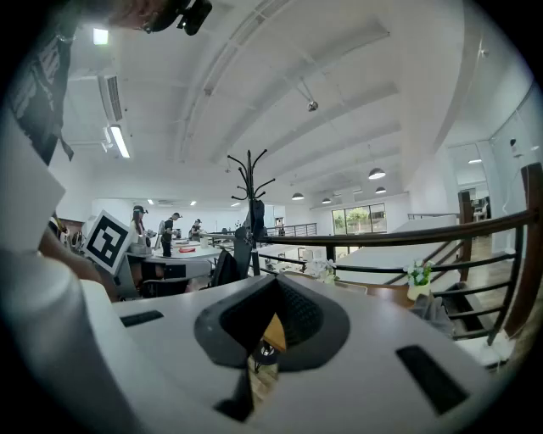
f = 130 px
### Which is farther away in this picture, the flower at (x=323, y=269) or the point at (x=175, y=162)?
point at (x=175, y=162)

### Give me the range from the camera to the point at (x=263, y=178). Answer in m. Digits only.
5.293

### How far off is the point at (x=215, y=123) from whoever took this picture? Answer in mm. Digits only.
2489

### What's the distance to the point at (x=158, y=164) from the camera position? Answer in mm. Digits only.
3152

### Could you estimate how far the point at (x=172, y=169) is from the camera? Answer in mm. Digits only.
3583

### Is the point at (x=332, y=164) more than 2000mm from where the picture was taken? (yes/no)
Yes

